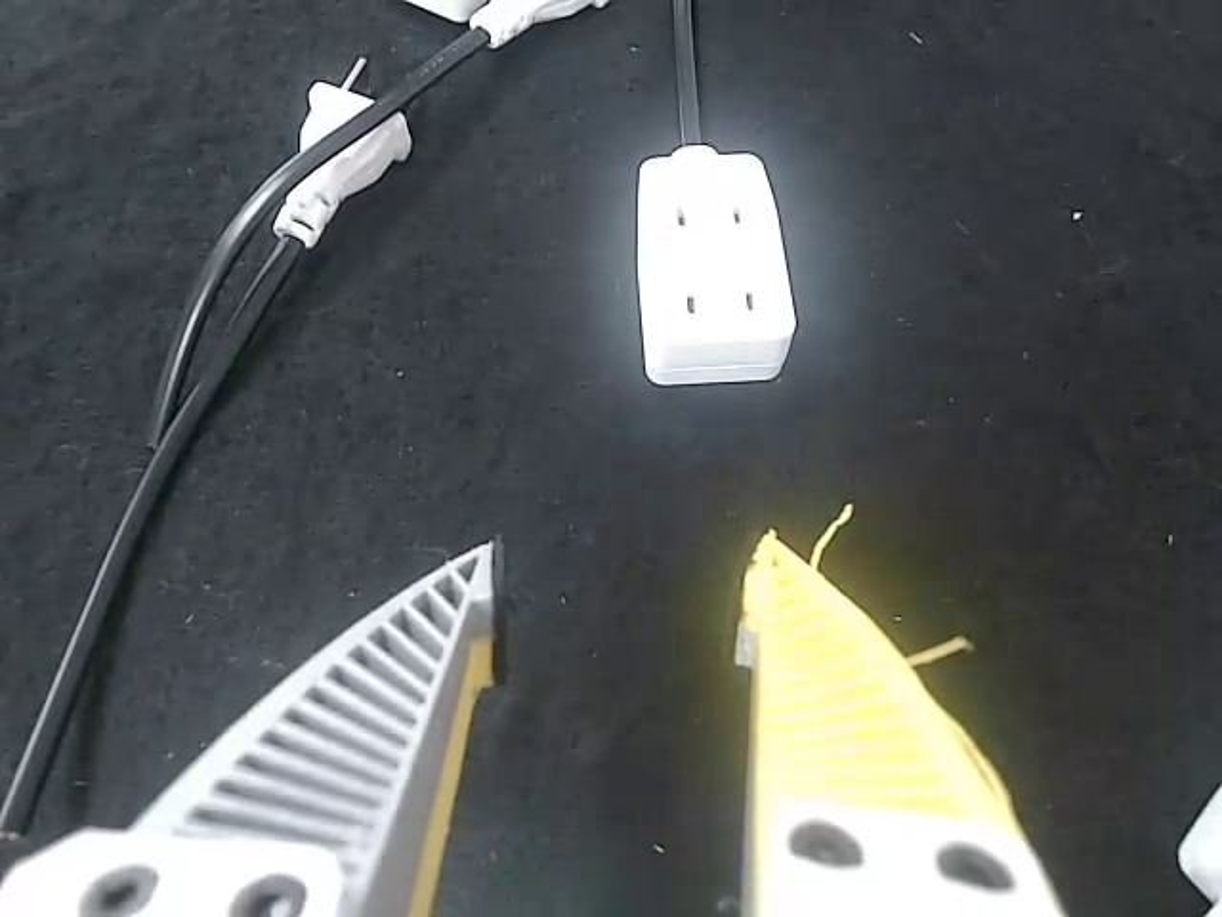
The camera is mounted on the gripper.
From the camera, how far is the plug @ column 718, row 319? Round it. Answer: 0.17 m
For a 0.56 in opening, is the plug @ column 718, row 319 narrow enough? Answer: nope
